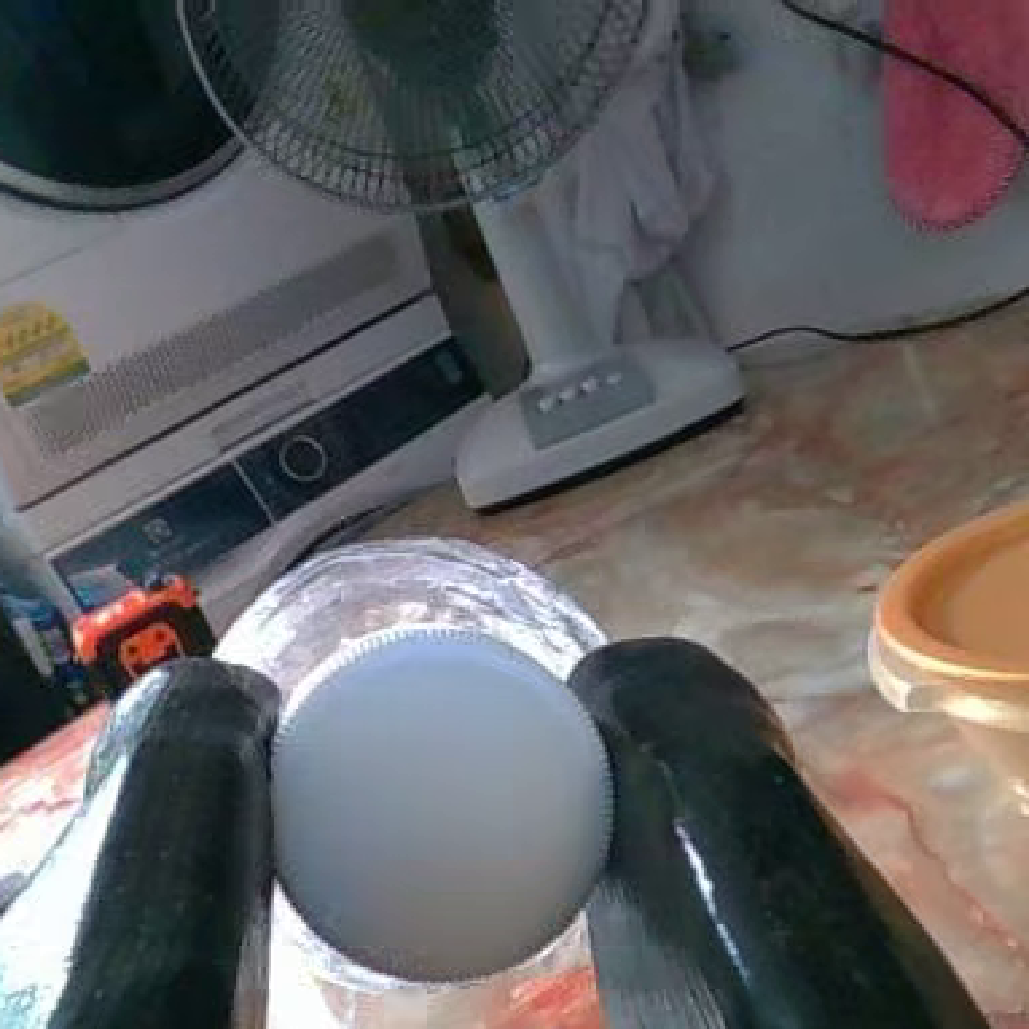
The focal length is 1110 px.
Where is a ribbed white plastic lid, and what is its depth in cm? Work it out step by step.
Location: (439, 764)
Endpoints: (443, 630), (443, 979)
Apparent size = 979 - 630 = 349 px
Real size ≈ 2.8 cm
Distance = focal length · real size / apparent size = 1110 · 2.8 / 349 = 8.9 cm
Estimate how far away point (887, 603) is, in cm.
35.3
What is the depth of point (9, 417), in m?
0.99
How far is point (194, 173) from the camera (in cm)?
102.5
